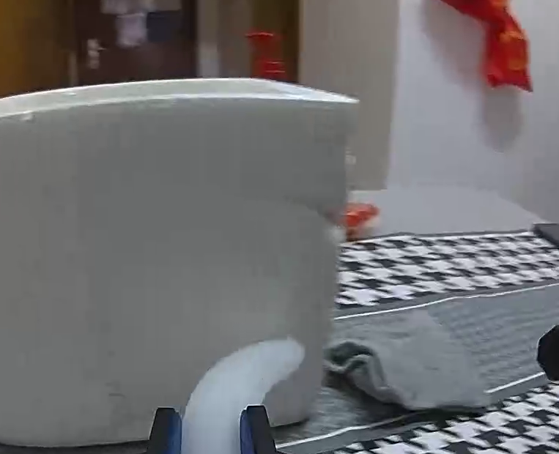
The depth of the spot at (311,40) is 195cm.
The depth of the foam box at (124,262) is 16cm.
The depth of the spot at (487,213) is 60cm.
The depth of the spot at (384,286) is 37cm.
The depth of the spot at (29,269) is 15cm.
The depth of the spot at (488,1) is 126cm.
Relative to the camera, the spot at (105,36) sits at a depth of 329cm.
Looking through the camera, the spot at (241,71) is about 300cm away.
